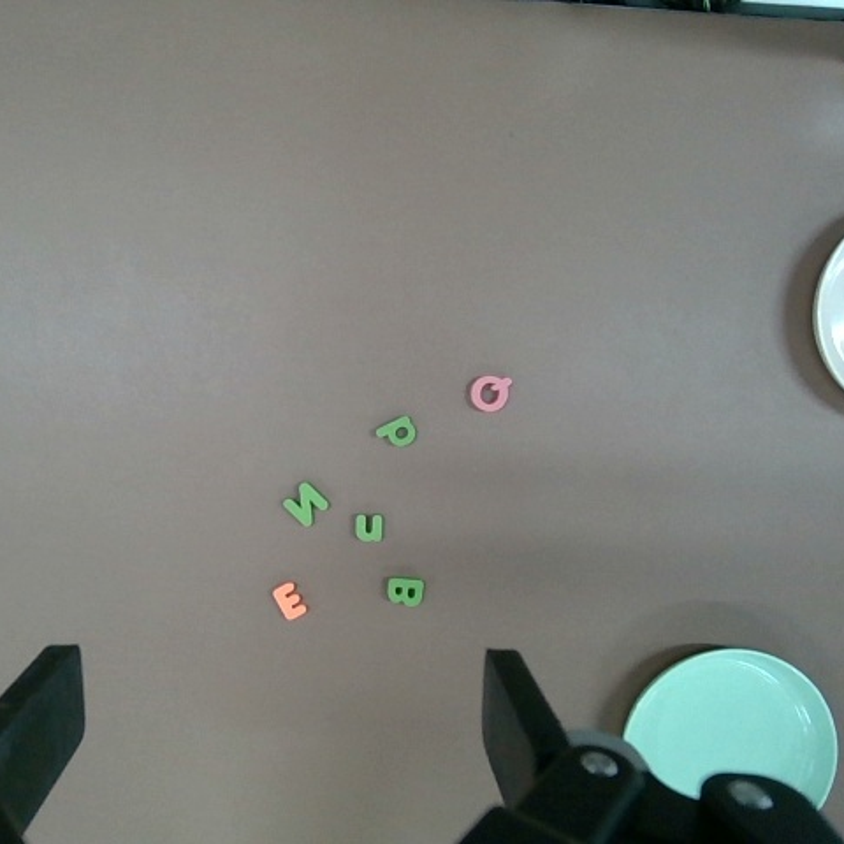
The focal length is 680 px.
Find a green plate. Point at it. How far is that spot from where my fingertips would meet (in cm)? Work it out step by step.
Where the fingertips would meet: pixel (282, 687), depth ≈ 16.4 cm
Green plate: pixel (732, 711), depth ≈ 63.5 cm
Forward = object depth - fingertip depth = 63.5 - 16.4 = 47.1 cm
Right of the fingertips ≈ 39.3 cm
Down from the fingertips ≈ 20.3 cm
Total distance = sqrt(forward^2 + right^2 + down^2) = sqrt(47.1^2 + 39.3^2 + 20.3^2) = 64.6 cm
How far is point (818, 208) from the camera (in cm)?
61.6
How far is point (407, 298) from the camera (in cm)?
61.4
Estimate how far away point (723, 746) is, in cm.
63.7
